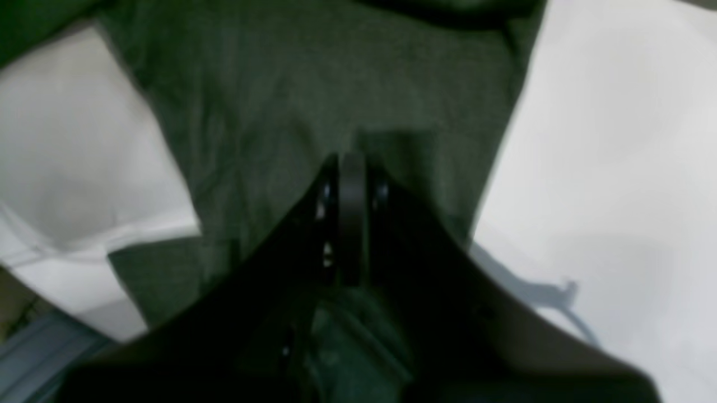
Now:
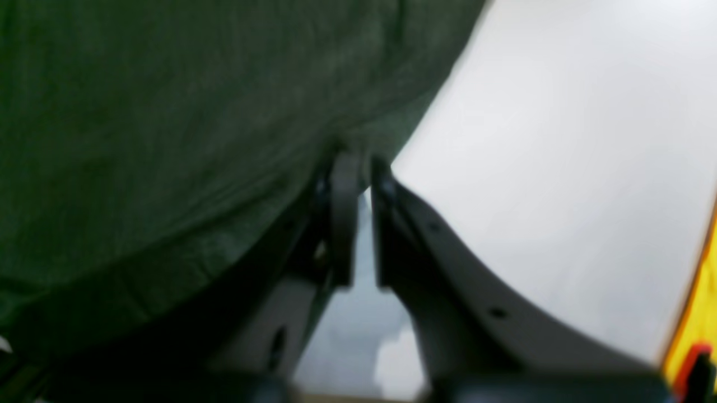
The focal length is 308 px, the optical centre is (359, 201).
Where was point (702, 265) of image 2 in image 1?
out of view
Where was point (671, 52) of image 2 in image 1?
out of view
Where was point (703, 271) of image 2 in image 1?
out of view
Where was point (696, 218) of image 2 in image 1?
out of view
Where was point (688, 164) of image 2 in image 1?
out of view
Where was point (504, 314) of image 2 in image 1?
on the gripper
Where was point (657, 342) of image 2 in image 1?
out of view
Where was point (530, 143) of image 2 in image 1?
[711, 356]
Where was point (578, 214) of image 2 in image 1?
out of view
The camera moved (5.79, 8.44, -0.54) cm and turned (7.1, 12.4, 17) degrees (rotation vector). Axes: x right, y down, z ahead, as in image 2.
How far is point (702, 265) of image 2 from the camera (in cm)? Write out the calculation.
Same point in image 1: out of view, so can't triangulate
Depth ≈ 22.2 cm
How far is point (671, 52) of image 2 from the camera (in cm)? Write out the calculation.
Same point in image 1: out of view, so can't triangulate
Depth ≈ 18.1 cm
